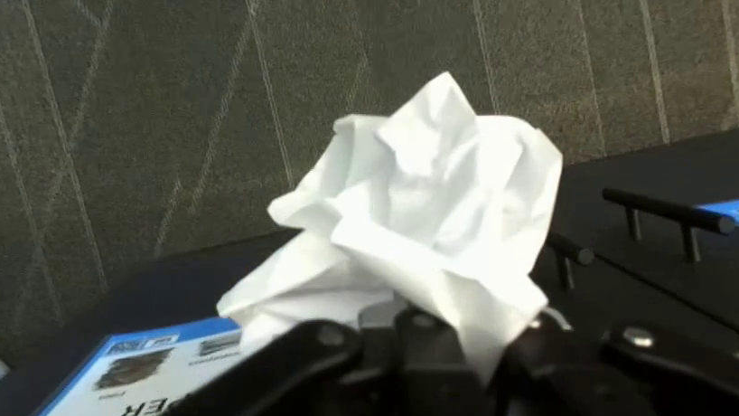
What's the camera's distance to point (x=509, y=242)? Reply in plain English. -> The camera sees point (x=509, y=242) at a depth of 5.7 inches.
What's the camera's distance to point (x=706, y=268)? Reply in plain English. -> The camera sees point (x=706, y=268) at a depth of 16.2 inches.
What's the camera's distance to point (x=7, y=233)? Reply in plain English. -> The camera sees point (x=7, y=233) at a depth of 37.2 inches.
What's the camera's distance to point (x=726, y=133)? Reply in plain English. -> The camera sees point (x=726, y=133) at a depth of 37.3 inches.
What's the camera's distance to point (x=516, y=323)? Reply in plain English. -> The camera sees point (x=516, y=323) at a depth of 5.0 inches.
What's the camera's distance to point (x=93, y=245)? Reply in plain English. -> The camera sees point (x=93, y=245) at a depth of 37.6 inches.
